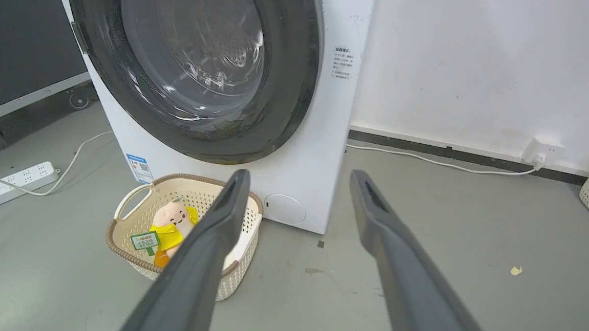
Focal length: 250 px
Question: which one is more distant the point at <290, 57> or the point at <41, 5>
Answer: the point at <41, 5>

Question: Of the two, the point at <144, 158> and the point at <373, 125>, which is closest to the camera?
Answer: the point at <144, 158>

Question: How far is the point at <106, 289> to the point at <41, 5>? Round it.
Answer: roughly 1.11 m

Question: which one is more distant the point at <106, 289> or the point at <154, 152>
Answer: the point at <154, 152>

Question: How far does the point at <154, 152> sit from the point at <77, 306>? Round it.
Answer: roughly 0.38 m

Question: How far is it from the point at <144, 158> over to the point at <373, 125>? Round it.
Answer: roughly 0.81 m

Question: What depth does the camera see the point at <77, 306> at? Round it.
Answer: roughly 0.52 m

